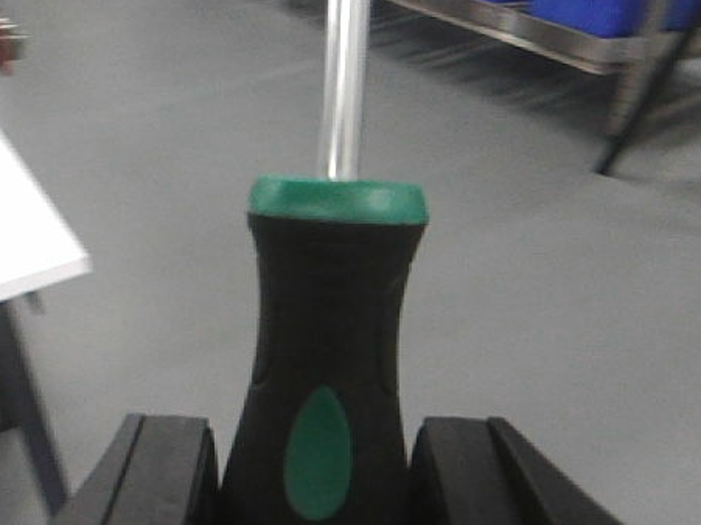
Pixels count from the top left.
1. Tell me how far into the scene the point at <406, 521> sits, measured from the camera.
10.3 centimeters
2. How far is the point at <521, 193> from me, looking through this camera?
236.5 centimeters
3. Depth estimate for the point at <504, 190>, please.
237.3 centimeters
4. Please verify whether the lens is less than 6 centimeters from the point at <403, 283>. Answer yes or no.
no
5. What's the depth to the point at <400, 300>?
10.7 centimeters
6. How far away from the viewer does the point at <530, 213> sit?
226.4 centimeters
